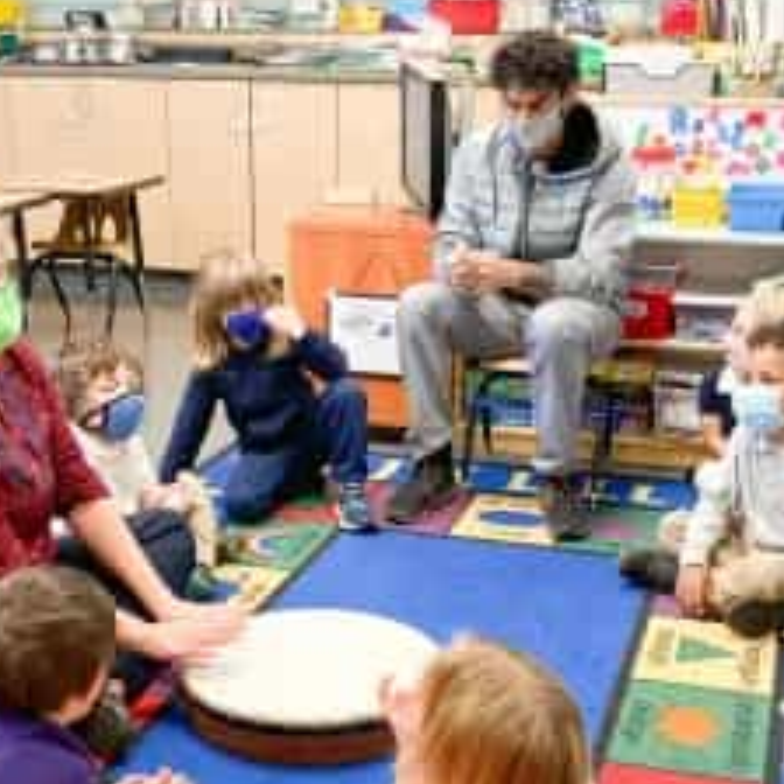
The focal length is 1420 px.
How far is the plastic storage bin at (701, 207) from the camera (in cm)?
408.6
